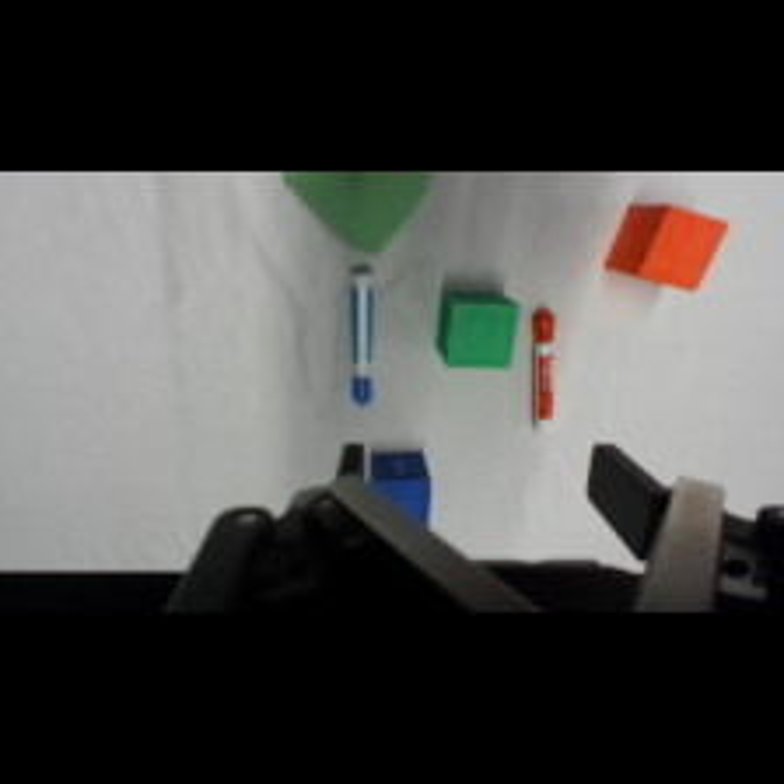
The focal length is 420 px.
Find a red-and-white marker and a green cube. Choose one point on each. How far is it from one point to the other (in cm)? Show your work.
Red-and-white marker: pixel (544, 320), depth ≈ 38.5 cm
Green cube: pixel (474, 330), depth ≈ 34.5 cm
Offset in the image plane ≈ 7.3 cm
Depth offset = 38.5 - 34.5 = 4.0 cm
Distance = √(offset in the image plane² + depth offset²) = √(7.3² + 4.0²) = 8.3 cm
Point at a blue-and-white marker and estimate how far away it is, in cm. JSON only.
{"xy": [362, 278], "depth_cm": 35.8}
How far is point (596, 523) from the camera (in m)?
0.49
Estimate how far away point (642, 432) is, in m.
0.45
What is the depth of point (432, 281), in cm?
37.7
